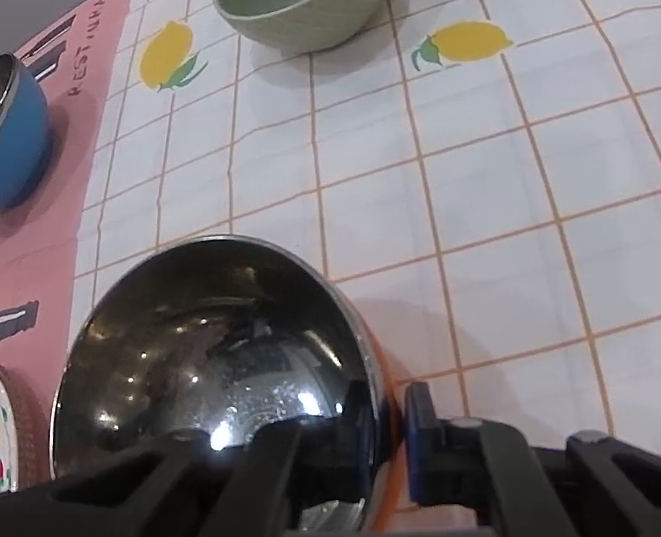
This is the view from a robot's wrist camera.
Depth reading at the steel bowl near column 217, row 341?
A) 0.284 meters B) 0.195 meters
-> B
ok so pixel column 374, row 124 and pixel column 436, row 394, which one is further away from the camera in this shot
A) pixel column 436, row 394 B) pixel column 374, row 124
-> B
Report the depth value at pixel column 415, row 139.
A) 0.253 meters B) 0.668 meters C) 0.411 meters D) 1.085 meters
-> A
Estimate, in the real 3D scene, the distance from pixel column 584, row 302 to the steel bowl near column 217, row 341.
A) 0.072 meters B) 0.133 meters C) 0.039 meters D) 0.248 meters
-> B
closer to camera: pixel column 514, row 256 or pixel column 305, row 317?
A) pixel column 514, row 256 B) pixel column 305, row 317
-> B
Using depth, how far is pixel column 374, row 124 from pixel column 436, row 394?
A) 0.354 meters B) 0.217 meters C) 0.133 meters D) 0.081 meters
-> C
